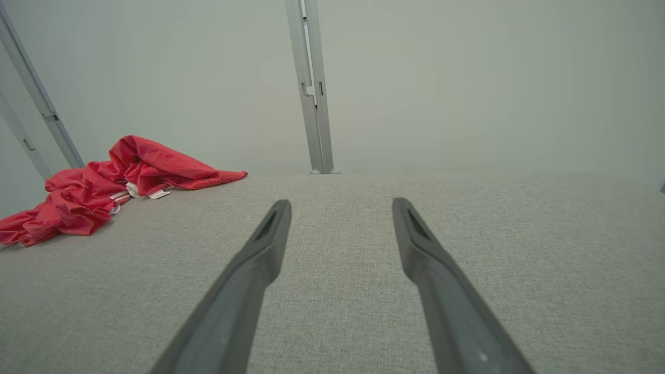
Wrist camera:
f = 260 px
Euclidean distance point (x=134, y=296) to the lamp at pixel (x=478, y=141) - Not in this picture
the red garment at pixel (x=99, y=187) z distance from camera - 0.433 metres
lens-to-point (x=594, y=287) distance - 0.216 metres
